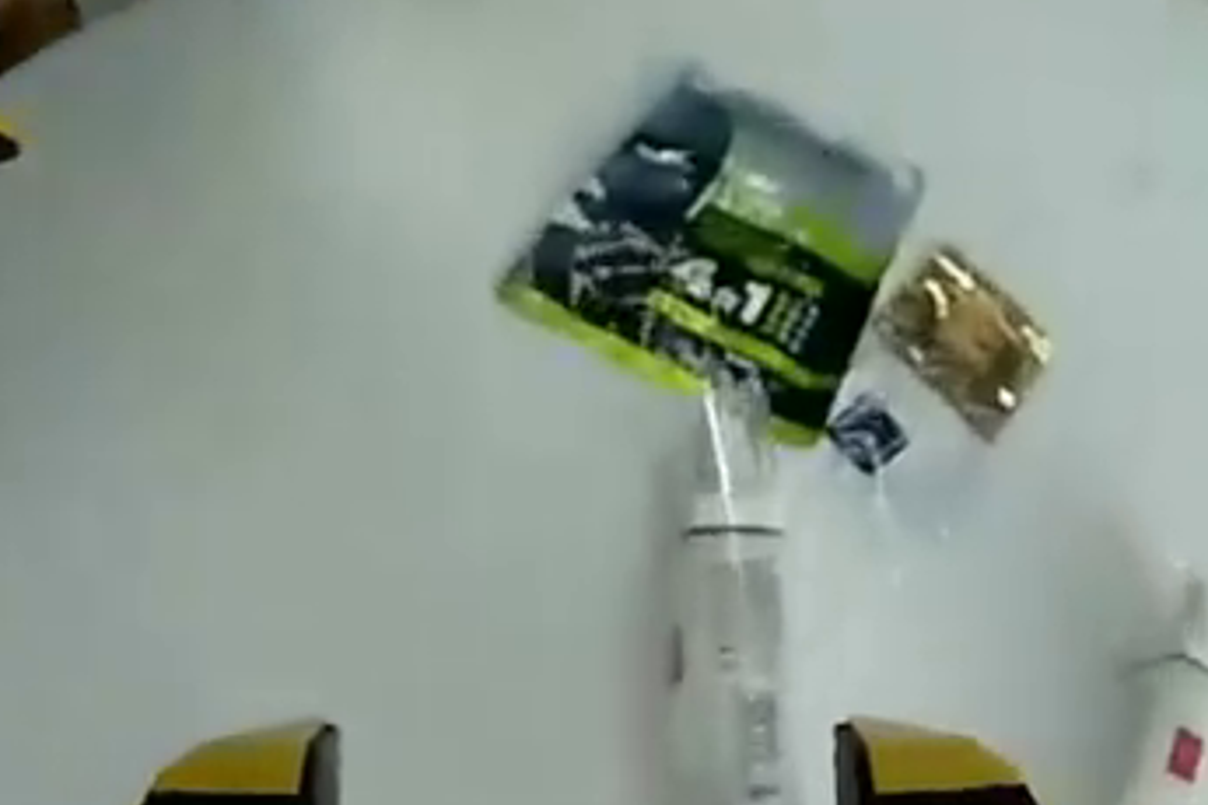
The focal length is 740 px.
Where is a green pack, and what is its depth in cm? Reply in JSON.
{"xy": [712, 260], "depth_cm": 25.8}
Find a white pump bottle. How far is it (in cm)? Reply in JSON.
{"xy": [1167, 701], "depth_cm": 16.1}
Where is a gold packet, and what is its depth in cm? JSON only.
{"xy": [964, 337], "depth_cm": 25.0}
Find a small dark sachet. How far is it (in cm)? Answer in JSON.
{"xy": [870, 432], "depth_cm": 22.8}
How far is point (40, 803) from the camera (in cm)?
15.2
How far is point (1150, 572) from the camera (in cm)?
20.6
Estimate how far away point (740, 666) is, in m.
0.164
